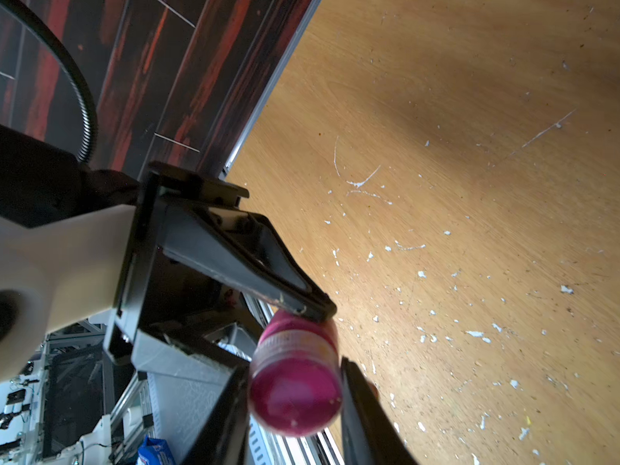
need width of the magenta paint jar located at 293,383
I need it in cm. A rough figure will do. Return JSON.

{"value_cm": 3}

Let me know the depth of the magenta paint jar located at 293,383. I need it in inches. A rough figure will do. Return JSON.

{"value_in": 3}

